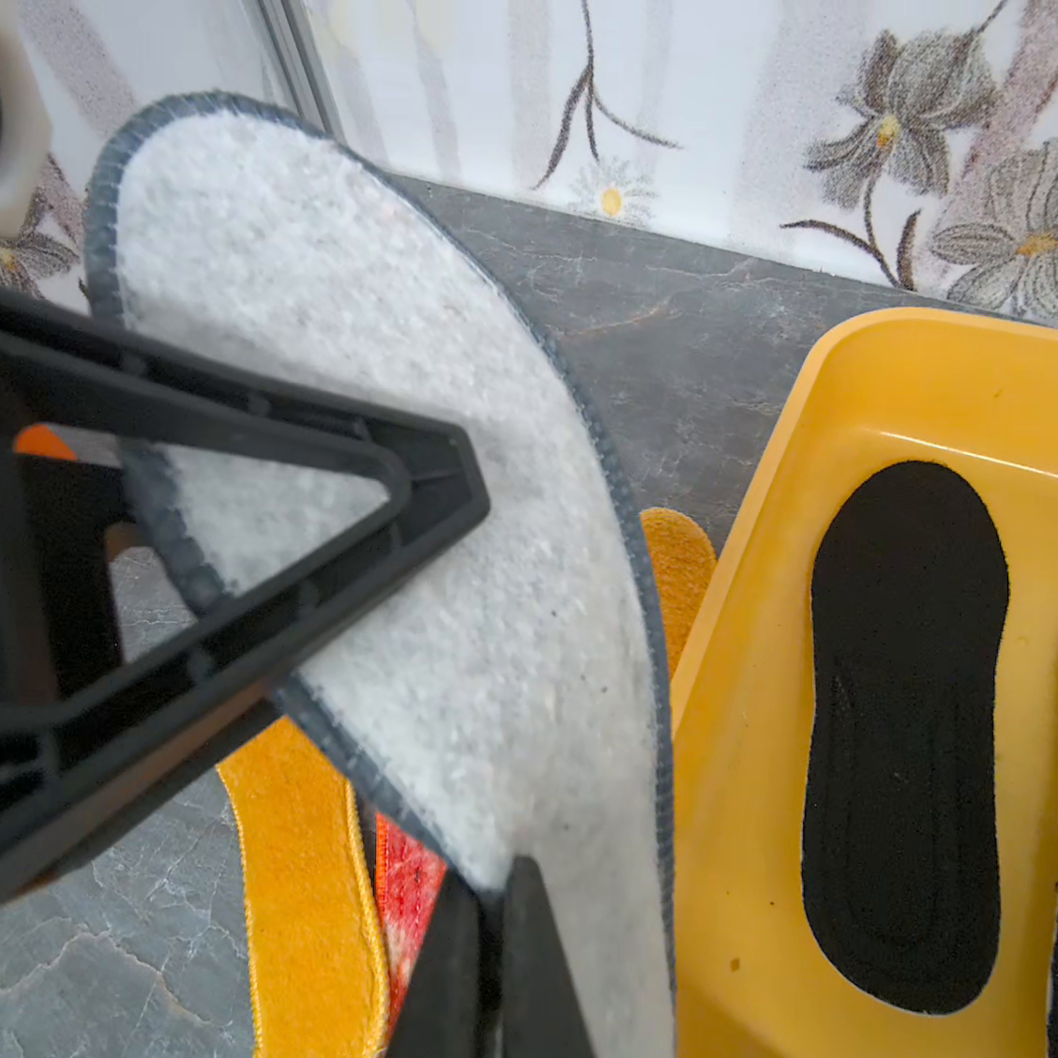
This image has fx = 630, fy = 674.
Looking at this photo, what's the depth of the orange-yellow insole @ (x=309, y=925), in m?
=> 0.274 meters
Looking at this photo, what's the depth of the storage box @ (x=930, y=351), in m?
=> 0.306 meters
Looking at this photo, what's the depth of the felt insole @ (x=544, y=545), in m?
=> 0.110 meters
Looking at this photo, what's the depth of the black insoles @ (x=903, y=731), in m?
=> 0.262 meters
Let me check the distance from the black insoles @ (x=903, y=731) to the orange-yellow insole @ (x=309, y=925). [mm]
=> 262 millimeters
